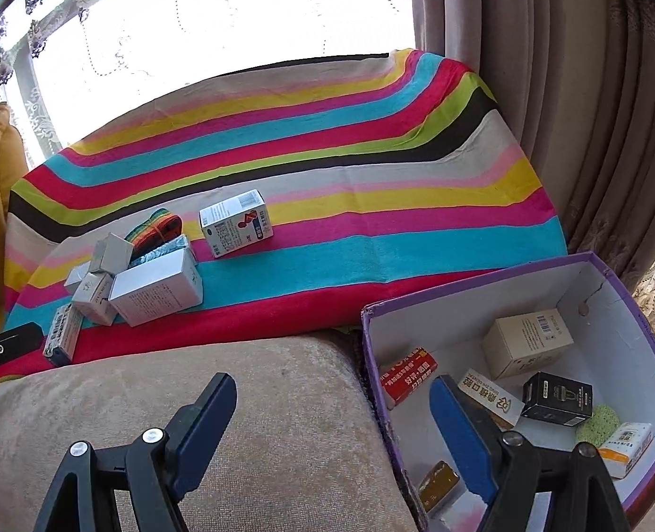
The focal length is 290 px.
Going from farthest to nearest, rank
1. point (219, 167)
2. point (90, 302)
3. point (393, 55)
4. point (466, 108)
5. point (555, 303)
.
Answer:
1. point (393, 55)
2. point (219, 167)
3. point (466, 108)
4. point (555, 303)
5. point (90, 302)

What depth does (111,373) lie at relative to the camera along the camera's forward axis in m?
0.139

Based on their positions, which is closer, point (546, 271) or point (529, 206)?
point (546, 271)

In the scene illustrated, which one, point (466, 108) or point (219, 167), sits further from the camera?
point (219, 167)

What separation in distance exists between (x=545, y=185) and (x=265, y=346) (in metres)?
0.836

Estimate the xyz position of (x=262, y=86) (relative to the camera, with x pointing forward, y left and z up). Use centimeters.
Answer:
(54.4, 14.2, 40.0)

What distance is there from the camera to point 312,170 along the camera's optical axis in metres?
0.399

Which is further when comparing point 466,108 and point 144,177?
point 144,177

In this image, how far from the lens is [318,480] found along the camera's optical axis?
0.321 feet

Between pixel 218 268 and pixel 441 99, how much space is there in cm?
41.4

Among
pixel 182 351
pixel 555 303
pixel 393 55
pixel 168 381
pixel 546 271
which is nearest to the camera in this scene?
pixel 168 381

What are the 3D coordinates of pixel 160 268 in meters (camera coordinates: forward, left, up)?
(0.220, 0.142, 0.001)

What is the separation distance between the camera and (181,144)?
51.6cm

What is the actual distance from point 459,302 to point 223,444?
0.708 ft

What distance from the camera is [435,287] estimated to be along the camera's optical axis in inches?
8.64

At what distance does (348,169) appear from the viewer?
393 mm

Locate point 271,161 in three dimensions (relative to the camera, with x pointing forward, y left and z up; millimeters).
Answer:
(444, 90, 171)

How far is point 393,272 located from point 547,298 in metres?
0.213

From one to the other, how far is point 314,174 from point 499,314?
0.294m

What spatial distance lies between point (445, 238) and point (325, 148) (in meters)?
0.280

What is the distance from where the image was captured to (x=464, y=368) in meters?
0.274

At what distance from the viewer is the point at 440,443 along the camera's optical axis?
0.220 metres

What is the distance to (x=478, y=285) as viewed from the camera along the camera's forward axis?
0.229 metres
